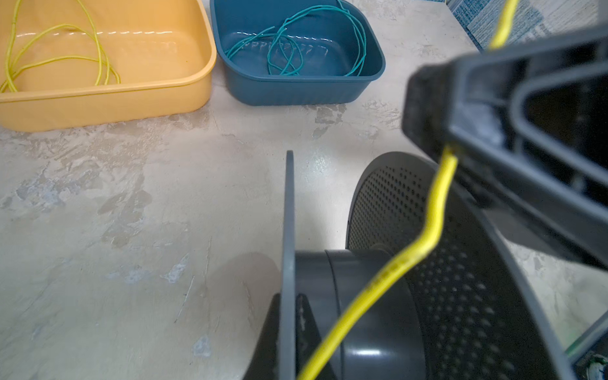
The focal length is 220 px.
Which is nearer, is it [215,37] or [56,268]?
[56,268]

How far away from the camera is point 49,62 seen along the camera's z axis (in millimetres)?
244

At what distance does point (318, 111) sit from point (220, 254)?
0.241 meters

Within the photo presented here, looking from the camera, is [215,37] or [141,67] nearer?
[215,37]

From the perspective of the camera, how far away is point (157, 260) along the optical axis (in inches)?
8.55

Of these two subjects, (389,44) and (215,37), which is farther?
(389,44)

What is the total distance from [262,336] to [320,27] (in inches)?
17.35

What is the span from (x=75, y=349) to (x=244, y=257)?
0.501ft

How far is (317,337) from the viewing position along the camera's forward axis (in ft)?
0.233

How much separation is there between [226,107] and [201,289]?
0.219 meters

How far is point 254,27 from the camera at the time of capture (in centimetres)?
34.4

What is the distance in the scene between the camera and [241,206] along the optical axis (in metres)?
0.261

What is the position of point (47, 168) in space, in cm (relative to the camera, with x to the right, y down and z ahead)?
(-26.9, -2.1, 21.3)

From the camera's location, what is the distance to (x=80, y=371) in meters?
0.176

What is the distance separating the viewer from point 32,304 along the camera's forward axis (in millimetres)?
179

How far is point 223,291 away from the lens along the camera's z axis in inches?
8.92

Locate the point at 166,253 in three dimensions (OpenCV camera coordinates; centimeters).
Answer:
(-14.3, 6.1, 22.2)

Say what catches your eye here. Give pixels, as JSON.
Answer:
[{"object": "cable", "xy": [435, 210]}]
